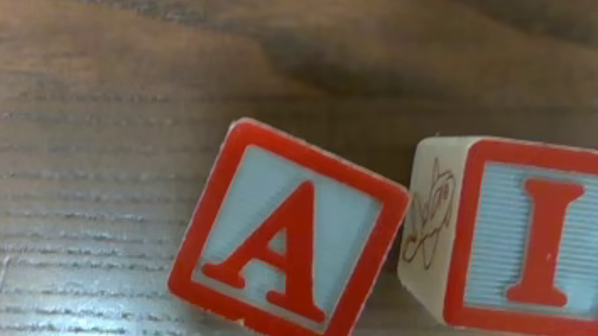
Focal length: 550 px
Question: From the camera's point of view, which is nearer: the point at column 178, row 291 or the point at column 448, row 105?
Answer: the point at column 178, row 291

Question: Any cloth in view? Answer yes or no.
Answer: no

